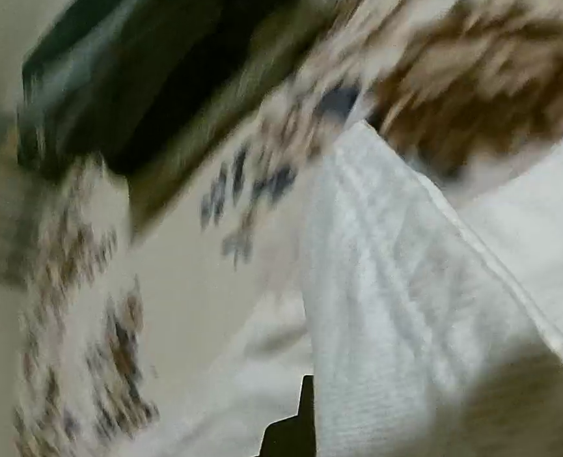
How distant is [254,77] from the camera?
419mm

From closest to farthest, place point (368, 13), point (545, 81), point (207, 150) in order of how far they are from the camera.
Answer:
1. point (545, 81)
2. point (368, 13)
3. point (207, 150)

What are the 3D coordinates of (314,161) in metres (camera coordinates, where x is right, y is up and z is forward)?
(0.026, 0.055, 0.322)

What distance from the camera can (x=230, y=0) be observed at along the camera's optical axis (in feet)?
1.224

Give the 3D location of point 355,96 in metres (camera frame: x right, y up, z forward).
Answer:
(0.058, 0.111, 0.314)

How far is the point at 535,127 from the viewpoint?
0.191m

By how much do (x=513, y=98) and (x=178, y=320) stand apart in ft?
1.186

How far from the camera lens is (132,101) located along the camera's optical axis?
1.343 ft

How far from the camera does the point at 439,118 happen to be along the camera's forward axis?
0.803 feet

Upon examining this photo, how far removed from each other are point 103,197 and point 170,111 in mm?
422

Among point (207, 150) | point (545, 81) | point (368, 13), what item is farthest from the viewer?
point (207, 150)

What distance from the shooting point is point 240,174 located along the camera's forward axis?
0.400m

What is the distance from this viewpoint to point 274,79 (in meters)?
0.414

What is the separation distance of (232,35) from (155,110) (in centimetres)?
11.8

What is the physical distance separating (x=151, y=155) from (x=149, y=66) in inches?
4.76

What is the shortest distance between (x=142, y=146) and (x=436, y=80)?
341mm

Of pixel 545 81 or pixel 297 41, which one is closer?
pixel 545 81

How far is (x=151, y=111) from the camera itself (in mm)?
428

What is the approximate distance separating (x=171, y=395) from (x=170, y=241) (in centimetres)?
18.3

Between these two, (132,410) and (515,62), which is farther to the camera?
(132,410)

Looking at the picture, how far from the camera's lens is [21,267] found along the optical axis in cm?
137.5

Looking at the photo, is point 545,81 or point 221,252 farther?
point 221,252

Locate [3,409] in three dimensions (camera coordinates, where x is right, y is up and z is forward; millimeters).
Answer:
(-996, -572, 1029)
